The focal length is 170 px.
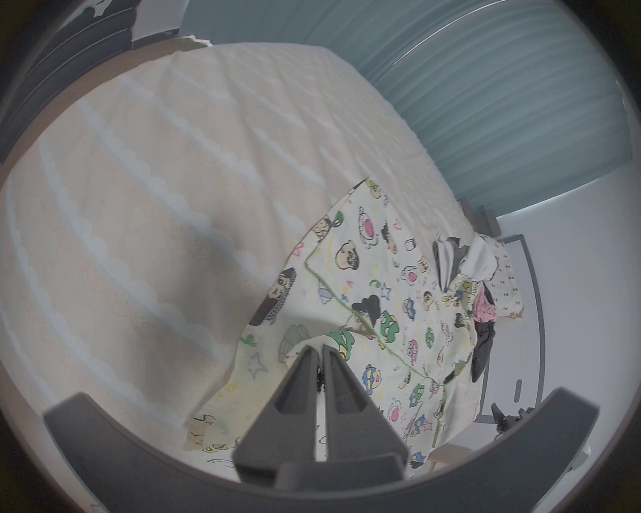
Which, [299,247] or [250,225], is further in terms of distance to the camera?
[299,247]

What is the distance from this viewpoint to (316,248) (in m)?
0.19

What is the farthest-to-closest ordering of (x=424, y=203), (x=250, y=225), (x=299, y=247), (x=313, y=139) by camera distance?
(x=424, y=203) > (x=313, y=139) > (x=299, y=247) > (x=250, y=225)

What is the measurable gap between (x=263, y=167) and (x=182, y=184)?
9.3 centimetres

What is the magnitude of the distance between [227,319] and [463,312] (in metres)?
0.54

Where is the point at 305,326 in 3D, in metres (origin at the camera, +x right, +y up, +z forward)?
(-0.015, -0.069, 0.163)

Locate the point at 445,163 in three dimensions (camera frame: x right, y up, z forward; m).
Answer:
(1.004, 0.745, 1.090)

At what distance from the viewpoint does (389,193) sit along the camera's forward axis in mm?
355

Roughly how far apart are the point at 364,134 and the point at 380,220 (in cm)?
26.6

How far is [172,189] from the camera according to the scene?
126mm

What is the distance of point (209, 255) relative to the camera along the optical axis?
0.14m

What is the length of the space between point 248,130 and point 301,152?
0.264 feet

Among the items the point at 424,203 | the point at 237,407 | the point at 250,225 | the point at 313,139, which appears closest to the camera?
the point at 237,407

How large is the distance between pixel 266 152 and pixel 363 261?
0.639 ft

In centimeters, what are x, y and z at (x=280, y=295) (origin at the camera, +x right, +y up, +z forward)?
(-3.6, -3.6, 15.3)

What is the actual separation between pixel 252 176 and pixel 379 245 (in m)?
0.21

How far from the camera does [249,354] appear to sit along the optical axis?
4.91 inches

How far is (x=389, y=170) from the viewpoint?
1.285 ft

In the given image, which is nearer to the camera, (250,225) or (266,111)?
(250,225)

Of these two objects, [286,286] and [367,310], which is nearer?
[286,286]

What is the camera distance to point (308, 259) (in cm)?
18.4

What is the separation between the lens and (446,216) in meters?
0.65

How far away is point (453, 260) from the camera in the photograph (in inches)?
16.26
